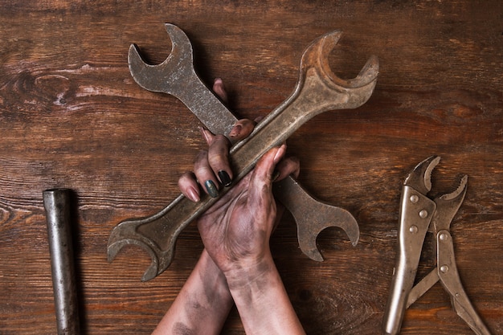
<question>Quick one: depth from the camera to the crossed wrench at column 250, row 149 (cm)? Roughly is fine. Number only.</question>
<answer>75</answer>
